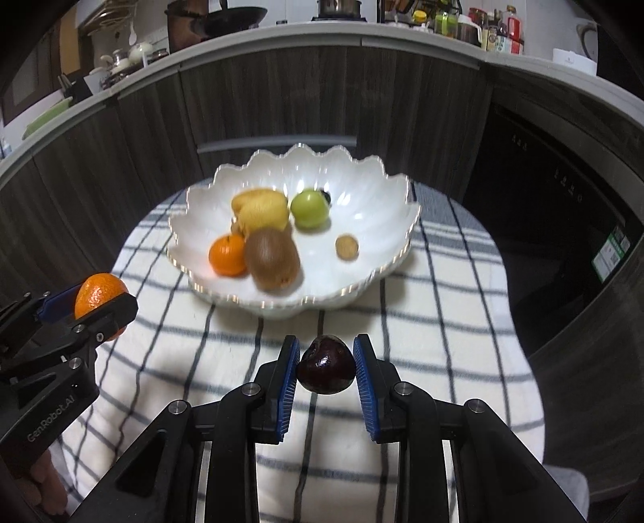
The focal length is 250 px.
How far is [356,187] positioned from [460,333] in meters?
0.233

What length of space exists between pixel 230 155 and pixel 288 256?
0.752 m

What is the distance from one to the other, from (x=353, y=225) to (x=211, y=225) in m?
0.186

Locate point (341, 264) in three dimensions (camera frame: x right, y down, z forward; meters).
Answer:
(0.018, -0.014, 0.274)

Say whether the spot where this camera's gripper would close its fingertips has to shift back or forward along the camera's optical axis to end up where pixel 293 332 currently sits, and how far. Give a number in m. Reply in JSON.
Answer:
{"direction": "forward", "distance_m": 0.100}

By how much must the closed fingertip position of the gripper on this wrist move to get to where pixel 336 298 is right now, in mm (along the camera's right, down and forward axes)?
(7, -21, 50)

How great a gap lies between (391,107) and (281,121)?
34.4 cm

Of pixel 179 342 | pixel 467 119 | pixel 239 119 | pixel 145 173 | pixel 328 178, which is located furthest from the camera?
pixel 145 173

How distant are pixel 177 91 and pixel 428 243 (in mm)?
909

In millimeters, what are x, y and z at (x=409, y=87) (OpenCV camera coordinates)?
(243, -549, 536)

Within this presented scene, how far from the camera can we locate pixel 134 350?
0.205 meters

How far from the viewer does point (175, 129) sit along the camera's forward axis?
2.211 ft

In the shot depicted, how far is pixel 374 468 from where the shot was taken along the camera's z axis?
147 millimetres

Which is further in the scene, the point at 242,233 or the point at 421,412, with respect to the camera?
the point at 242,233

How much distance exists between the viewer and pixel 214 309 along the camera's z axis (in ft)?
0.806

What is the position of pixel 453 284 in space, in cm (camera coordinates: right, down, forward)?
(14.8, 0.9, 26.2)

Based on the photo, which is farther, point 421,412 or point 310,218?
point 310,218

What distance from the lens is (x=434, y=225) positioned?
329 mm

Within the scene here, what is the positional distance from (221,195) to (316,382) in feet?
1.005

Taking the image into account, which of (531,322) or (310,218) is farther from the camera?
(531,322)

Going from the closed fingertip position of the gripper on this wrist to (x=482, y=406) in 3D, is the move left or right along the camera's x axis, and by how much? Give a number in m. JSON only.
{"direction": "right", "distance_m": 0.048}

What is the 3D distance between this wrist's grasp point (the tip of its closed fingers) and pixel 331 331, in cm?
10.2

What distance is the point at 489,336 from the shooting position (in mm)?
216

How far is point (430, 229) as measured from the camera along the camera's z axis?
32.3 cm

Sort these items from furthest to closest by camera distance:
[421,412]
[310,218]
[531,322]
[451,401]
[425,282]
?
[531,322] > [310,218] > [425,282] > [451,401] > [421,412]

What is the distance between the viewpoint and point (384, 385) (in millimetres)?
78

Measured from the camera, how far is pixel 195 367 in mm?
202
